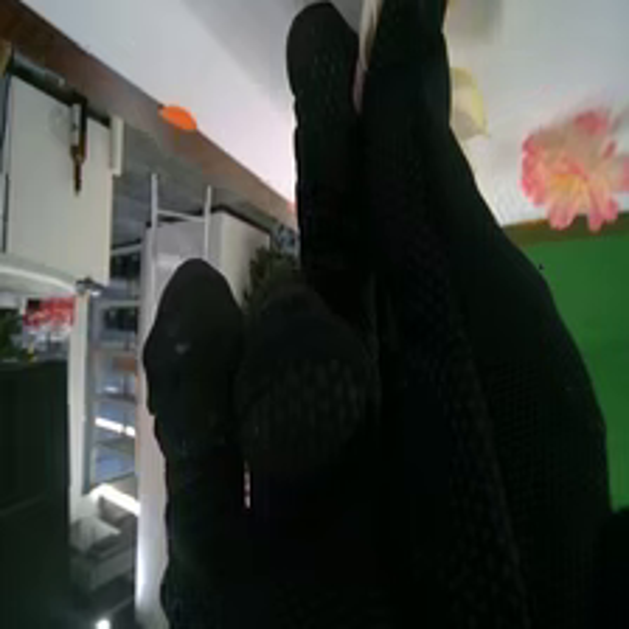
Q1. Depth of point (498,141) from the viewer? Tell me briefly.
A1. Approximately 0.16 metres.

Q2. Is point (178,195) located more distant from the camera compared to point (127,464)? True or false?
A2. False.

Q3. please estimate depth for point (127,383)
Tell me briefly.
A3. Estimated at 3.81 metres.

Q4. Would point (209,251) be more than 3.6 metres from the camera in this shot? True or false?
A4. False.

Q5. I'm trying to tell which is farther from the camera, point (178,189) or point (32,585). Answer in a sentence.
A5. My answer is point (178,189).

